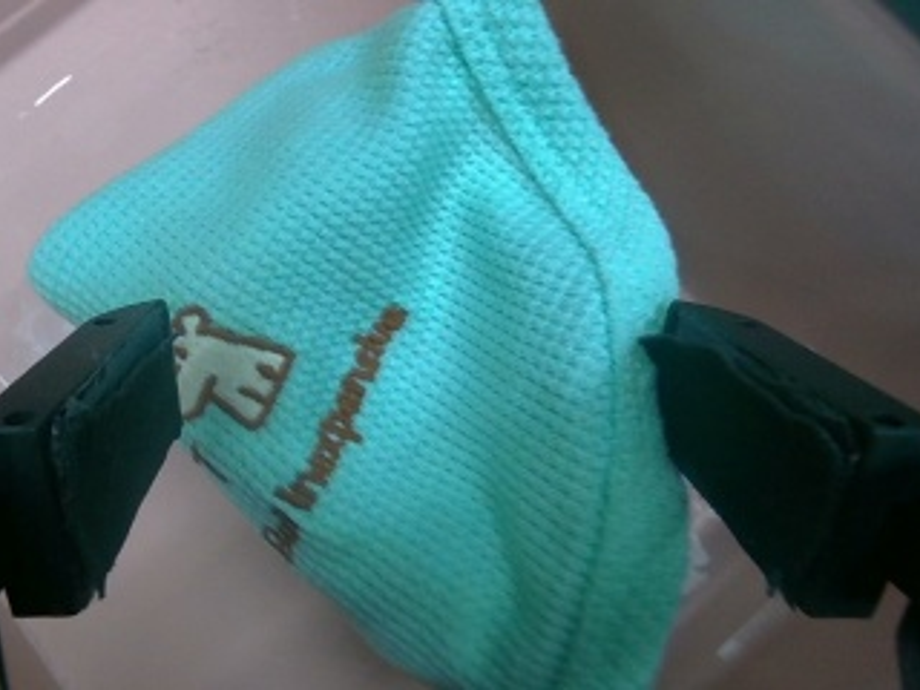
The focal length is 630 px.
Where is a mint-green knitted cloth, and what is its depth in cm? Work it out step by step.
Position in the image: (392, 237)
Endpoints: (251, 517), (669, 243)
Size in the image = sqrt((669 - 251)**2 + (517 - 243)**2) = 500 px
Real size ~ 8.9 cm
Distance = focal length * real size / size in the image = 630 * 8.9 / 500 = 11.2 cm
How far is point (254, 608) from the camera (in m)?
0.148
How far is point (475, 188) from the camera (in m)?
0.107
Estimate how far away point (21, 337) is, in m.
0.157
